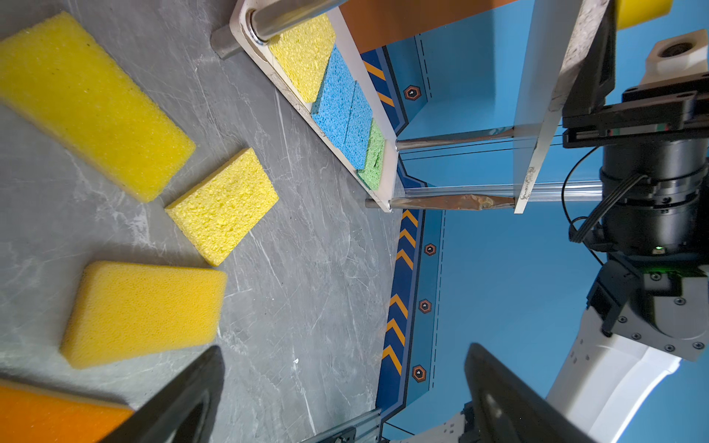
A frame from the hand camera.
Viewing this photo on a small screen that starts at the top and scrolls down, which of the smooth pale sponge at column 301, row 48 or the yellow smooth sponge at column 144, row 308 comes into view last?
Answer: the yellow smooth sponge
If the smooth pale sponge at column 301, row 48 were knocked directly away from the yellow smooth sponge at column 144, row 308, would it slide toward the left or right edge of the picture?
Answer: right
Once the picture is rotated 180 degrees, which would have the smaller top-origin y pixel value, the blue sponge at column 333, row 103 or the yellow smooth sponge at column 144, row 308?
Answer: the yellow smooth sponge
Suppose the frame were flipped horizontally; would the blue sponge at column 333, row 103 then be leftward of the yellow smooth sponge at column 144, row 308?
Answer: yes
